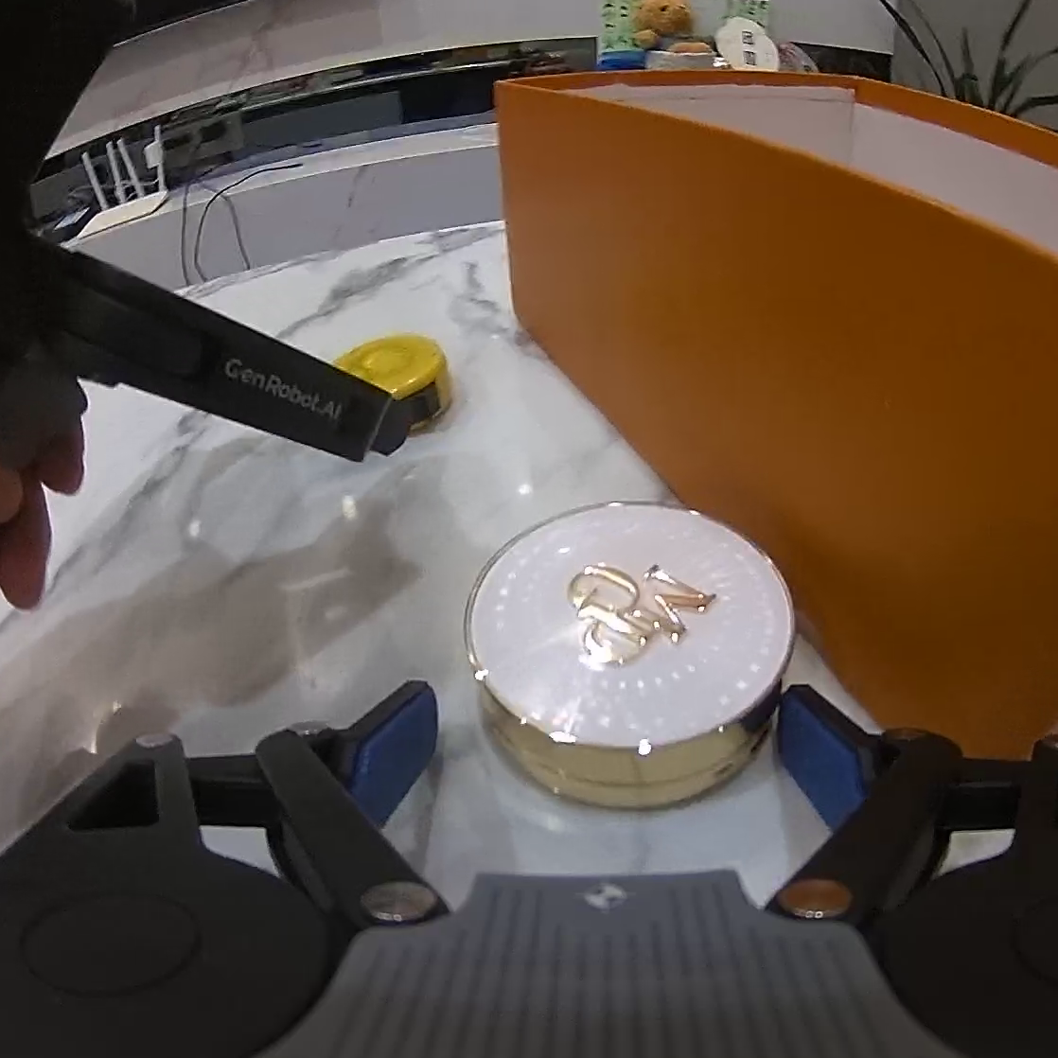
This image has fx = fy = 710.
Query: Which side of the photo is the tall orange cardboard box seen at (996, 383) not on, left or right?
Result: left
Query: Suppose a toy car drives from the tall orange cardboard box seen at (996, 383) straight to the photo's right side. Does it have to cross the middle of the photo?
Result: no
